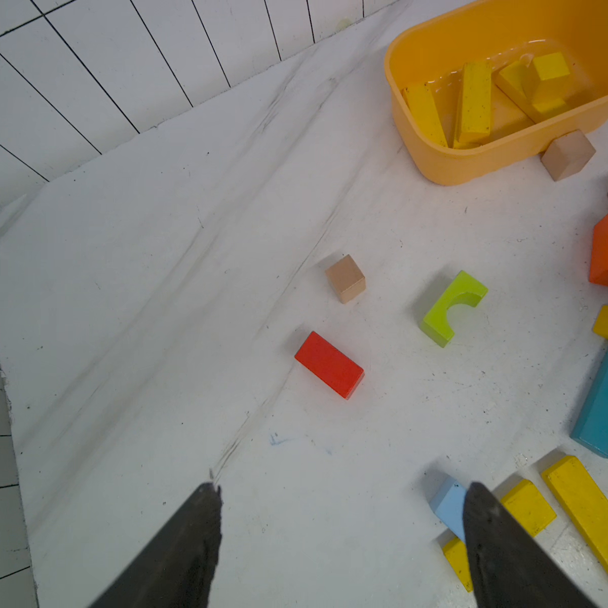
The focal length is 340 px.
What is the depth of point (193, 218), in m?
0.396
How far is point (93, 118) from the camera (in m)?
0.421
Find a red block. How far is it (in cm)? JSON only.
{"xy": [317, 355], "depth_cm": 30.8}
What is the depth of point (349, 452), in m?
0.310
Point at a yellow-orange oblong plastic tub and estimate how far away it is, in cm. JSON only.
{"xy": [493, 30], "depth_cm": 38.8}
